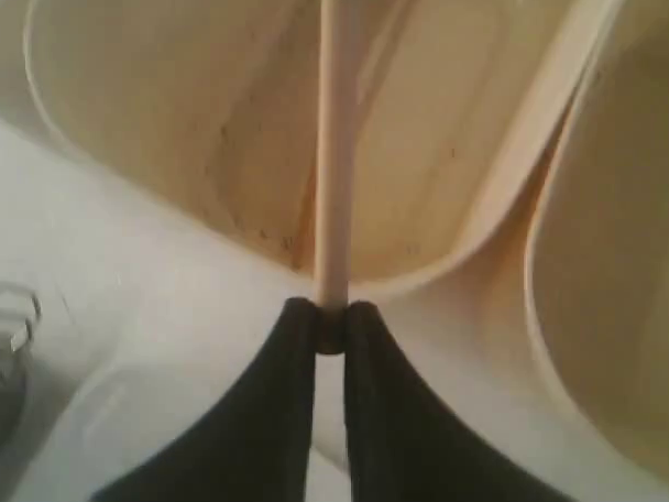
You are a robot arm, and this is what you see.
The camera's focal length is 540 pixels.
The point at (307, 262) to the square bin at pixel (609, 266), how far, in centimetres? ~15.9 centimetres
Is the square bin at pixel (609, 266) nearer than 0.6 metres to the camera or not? yep
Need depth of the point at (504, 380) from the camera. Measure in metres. ~0.291 metres
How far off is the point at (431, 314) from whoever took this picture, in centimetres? ~30.0 centimetres
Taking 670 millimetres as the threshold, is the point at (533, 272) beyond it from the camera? nope
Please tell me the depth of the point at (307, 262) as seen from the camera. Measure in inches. ~12.0 inches
